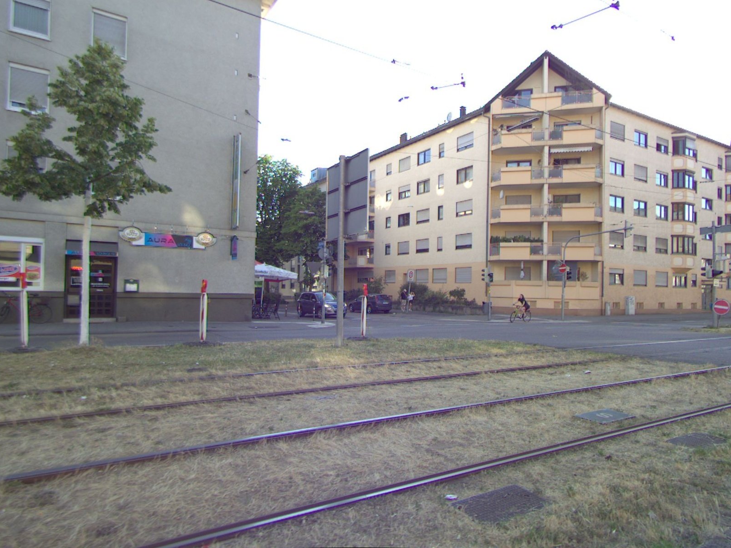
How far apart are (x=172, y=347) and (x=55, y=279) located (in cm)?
1130

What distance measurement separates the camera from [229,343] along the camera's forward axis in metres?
9.48

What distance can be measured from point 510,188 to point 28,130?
3434cm

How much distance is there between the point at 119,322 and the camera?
15.4m

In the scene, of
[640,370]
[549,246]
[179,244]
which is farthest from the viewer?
[549,246]

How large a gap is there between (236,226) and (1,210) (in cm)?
835

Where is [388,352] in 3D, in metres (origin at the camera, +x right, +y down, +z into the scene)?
(0.44, 1.50, 8.94)

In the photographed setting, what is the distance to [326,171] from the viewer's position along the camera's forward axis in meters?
11.5

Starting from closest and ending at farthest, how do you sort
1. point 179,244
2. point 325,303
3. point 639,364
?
point 639,364 < point 179,244 < point 325,303

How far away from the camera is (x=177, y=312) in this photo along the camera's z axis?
1891 centimetres

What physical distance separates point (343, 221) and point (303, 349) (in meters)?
3.26

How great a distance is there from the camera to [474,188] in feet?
123

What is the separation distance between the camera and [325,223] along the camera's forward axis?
11493 mm

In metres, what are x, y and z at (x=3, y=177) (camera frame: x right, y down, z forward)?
(-5.72, -1.47, 7.04)

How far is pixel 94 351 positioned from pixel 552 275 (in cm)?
3198

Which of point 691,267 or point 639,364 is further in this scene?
point 691,267

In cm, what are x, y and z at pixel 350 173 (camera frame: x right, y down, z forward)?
(-35, -224, 1042)

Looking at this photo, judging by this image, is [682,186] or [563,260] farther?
[682,186]

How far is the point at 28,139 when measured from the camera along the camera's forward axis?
6.97 m

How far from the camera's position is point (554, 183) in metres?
35.2

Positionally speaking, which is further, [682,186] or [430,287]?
[682,186]

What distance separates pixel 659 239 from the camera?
39334 millimetres

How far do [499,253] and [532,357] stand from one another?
2642 cm
